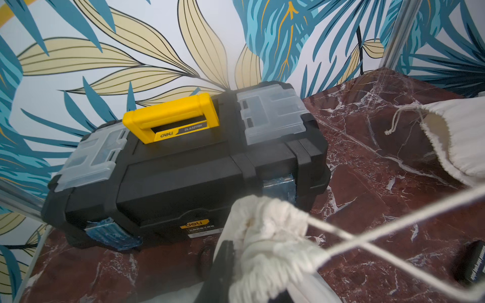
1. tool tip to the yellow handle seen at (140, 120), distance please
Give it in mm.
Around 212 millimeters to the yellow handle seen at (140, 120).
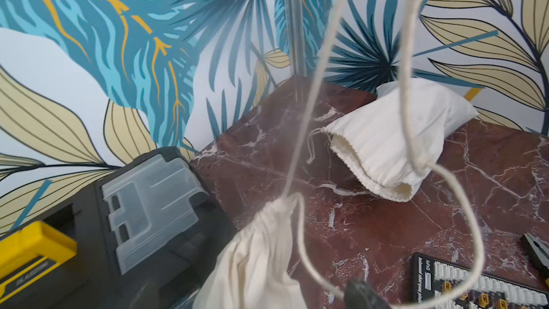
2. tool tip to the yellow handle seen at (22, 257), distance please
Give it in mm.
Around 229 millimeters to the yellow handle seen at (22, 257).
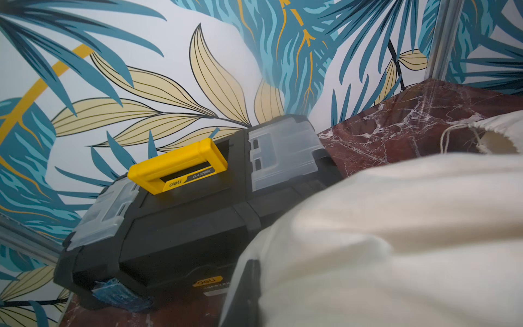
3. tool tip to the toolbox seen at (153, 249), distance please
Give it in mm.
Around 188 millimeters to the toolbox seen at (153, 249).
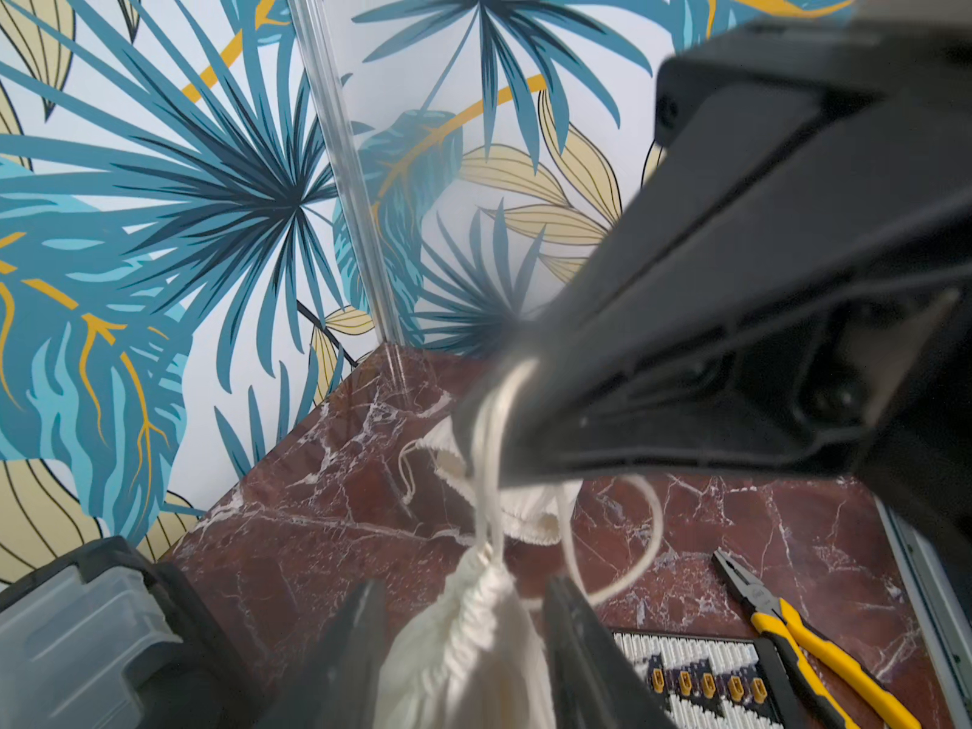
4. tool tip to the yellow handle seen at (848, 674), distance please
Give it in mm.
Around 394 millimeters to the yellow handle seen at (848, 674).
